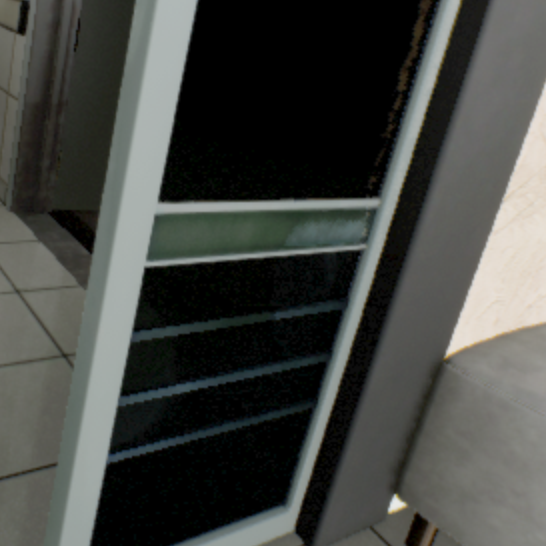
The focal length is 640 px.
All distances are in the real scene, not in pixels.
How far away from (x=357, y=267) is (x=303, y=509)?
0.71 metres

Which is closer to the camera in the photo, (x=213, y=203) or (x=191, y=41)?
(x=191, y=41)

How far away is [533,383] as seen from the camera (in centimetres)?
170

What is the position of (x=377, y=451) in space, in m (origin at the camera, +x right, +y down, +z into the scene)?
(0.25, 0.45, 1.83)

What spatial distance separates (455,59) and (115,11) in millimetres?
2395

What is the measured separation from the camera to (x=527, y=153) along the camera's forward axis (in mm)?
1721

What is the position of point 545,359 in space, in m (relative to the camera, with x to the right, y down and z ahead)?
(0.66, 0.20, 1.81)

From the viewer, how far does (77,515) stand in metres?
1.30

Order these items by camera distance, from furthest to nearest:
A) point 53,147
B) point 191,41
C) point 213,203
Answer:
point 53,147
point 213,203
point 191,41

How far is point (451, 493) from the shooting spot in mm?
1803

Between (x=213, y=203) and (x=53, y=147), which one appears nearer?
(x=213, y=203)

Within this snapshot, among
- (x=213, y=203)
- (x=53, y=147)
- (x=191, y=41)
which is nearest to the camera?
(x=191, y=41)

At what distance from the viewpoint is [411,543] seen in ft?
6.42

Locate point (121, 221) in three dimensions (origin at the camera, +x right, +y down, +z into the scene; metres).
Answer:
(-0.26, -0.09, 1.05)

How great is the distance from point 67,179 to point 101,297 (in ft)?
8.62

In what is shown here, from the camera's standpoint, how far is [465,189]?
5.09ft

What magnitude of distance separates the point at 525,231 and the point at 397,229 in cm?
53

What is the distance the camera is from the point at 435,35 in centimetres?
138

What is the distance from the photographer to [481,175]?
5.15 ft

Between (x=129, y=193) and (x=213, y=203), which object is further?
(x=213, y=203)

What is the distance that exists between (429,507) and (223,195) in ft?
3.59

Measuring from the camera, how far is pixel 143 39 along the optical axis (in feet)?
3.10

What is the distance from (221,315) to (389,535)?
39.3 inches
